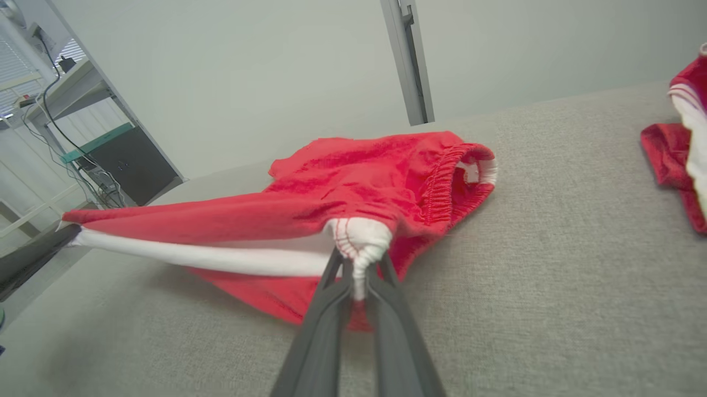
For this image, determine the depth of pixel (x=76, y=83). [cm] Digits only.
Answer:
109.1
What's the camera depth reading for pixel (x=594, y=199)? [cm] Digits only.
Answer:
17.6
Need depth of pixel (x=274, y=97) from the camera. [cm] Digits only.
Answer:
80.5
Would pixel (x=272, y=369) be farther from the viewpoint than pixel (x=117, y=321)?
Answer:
nope
